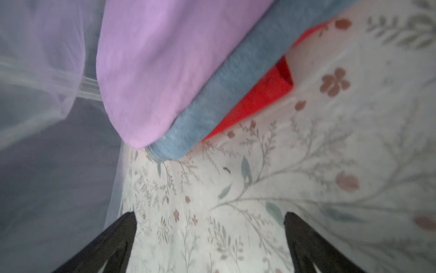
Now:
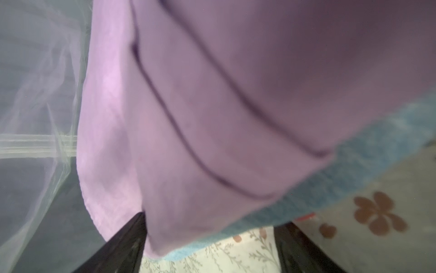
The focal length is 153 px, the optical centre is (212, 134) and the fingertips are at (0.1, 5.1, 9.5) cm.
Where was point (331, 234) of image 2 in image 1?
[303, 106]
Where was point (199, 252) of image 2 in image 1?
[197, 158]
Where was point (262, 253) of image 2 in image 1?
[250, 139]
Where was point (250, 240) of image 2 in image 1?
[242, 132]
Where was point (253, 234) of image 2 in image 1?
[245, 127]
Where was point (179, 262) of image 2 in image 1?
[177, 173]
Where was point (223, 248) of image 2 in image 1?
[218, 147]
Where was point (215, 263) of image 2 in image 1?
[210, 161]
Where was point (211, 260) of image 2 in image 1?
[207, 160]
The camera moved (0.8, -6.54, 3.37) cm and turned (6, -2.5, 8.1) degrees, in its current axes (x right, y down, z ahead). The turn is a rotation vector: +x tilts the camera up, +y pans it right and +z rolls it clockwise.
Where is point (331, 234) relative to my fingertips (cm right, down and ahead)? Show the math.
In image 1: (303, 106)
Lens distortion: small
With the camera's turn undone = (303, 106) rotated by (-6, 2.5, -8.1) degrees = (307, 109)
Disparity in y = 109 - 234 = -125 px
Pixels from centre = 109 - 134 = -25 px
Depth = (focal length × move down - pixels from centre × move ahead) / disparity = (153 × (-6.54) - (-25) × 3.37) / (-125) = (-1000.62 - (-84.25)) / (-125) = -916.37 / (-125) = 7.3 cm
Right of the camera ≈ 5.8 cm
Down from the camera ≈ 4.5 cm
From the fingertips = (right, down, depth) - fingertips = (5.8, 4.5, 7.3) - (0.1, 5.1, 9.5) = (5.7, -0.6, -2.2) cm
Is that point where the fingertips would close? no
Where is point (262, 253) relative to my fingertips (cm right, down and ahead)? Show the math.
In image 1: (250, 139)
Lens distortion: small
With the camera's turn undone = (250, 139) rotated by (-6, 2.5, -8.1) degrees = (259, 149)
Disparity in y = 149 - 253 = -104 px
Pixels from centre = 149 - 134 = 15 px
Depth = (focal length × move down - pixels from centre × move ahead) / disparity = (153 × (-6.54) - 15 × 3.37) / (-104) = (-1000.62 - 50.55) / (-104) = -1051.17 / (-104) = 10.1 cm
Right of the camera ≈ 3.4 cm
Down from the camera ≈ 7.4 cm
From the fingertips = (right, down, depth) - fingertips = (3.4, 7.4, 10.1) - (0.1, 5.1, 9.5) = (3.3, 2.3, 0.6) cm
Is that point where the fingertips would close? no
